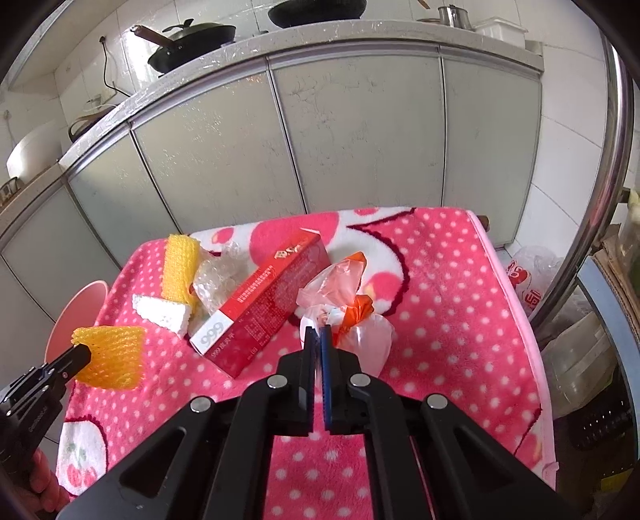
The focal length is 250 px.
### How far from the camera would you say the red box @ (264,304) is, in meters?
Roughly 0.182 m from the viewpoint.

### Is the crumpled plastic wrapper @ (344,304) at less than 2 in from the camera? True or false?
False

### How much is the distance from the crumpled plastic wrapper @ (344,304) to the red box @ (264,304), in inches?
Just about 3.0 in.

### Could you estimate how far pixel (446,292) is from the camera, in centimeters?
Depth: 19.6 cm.

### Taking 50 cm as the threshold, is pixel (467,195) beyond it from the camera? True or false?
True

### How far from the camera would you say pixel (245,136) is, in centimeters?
Looks like 49.4 cm.

